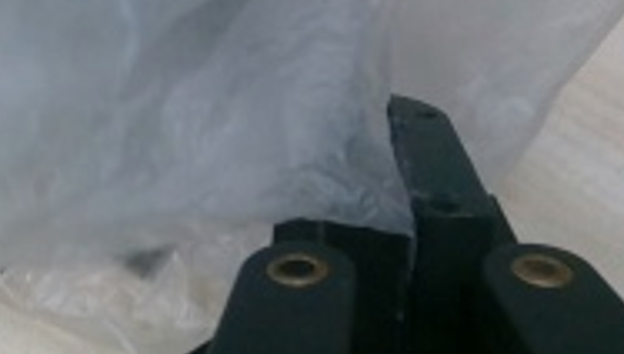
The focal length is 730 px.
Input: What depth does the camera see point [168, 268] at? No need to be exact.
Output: 6 inches
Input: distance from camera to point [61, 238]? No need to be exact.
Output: 6 inches
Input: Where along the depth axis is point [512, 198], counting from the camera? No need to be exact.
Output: 6 inches
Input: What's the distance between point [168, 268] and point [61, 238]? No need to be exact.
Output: 1 inch
